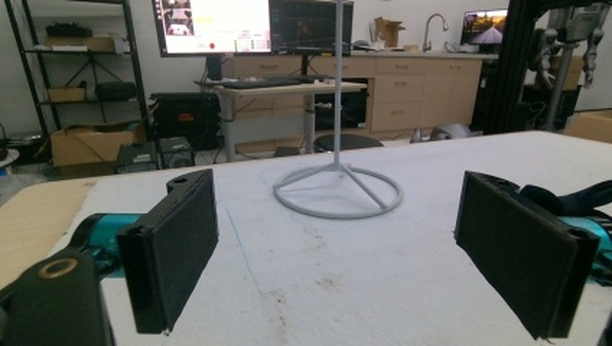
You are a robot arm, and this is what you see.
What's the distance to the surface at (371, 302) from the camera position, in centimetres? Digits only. 18.8
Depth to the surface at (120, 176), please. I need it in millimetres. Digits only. 383
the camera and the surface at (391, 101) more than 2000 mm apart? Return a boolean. true
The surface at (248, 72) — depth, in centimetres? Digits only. 245.2
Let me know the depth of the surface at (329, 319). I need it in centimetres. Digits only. 17.5
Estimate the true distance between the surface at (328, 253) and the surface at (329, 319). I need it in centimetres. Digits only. 6.5
